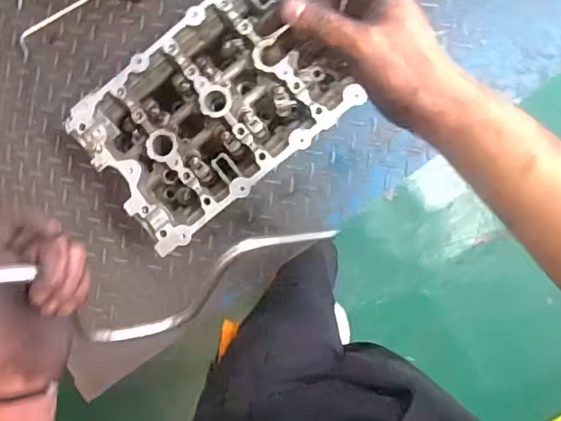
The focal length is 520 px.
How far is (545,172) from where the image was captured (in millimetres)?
363

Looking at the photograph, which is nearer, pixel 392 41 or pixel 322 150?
pixel 392 41

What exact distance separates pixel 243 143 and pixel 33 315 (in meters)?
0.392

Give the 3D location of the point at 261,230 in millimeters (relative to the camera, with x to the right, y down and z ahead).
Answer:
(-35, 29, 806)

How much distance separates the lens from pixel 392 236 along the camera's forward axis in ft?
4.816

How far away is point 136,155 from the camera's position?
2.281ft

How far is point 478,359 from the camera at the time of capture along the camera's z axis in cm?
148.5

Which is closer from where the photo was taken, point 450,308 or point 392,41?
point 392,41

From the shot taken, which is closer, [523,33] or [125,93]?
[125,93]

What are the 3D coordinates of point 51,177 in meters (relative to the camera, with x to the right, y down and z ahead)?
(-0.380, -0.053, 0.798)

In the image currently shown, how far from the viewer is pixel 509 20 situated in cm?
80.0

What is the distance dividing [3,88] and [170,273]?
42.3cm

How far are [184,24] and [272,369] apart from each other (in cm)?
46.2

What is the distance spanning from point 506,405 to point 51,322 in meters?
1.402

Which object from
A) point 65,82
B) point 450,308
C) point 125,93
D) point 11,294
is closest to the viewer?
point 11,294

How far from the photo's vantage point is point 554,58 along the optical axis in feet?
2.613

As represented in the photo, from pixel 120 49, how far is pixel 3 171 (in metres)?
0.285

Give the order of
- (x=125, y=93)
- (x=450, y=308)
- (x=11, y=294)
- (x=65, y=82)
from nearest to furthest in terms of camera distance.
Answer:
1. (x=11, y=294)
2. (x=125, y=93)
3. (x=65, y=82)
4. (x=450, y=308)

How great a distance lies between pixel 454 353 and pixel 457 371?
0.050 m

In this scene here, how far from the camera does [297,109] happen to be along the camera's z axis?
69.3cm

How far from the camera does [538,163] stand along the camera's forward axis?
0.361 metres

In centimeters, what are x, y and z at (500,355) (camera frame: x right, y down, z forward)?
(53.6, 35.8, 146.5)

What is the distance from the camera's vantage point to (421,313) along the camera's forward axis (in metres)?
1.499
